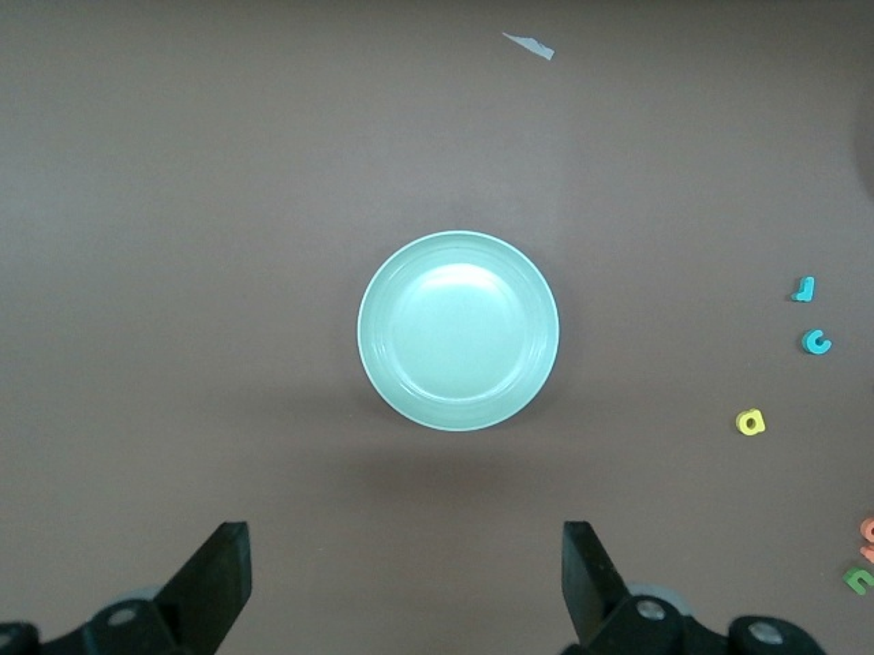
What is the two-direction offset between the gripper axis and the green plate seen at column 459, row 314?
right by 2.8 centimeters, then up by 4.8 centimeters
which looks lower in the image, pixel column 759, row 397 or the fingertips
the fingertips
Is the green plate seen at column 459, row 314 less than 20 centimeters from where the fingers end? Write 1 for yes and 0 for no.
0
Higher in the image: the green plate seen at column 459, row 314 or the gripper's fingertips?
the green plate seen at column 459, row 314
